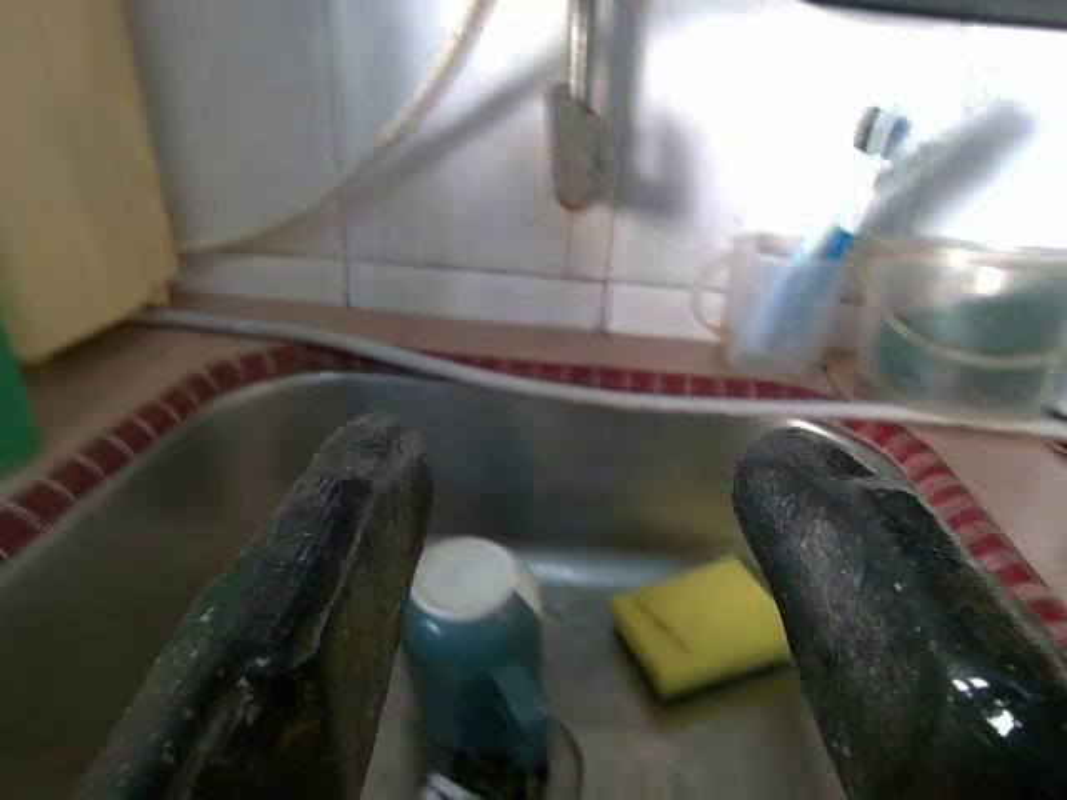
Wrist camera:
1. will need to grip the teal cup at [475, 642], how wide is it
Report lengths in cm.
6.7 centimetres
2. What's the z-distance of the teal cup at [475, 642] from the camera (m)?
0.322 metres
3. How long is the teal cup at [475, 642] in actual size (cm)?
11.3 centimetres
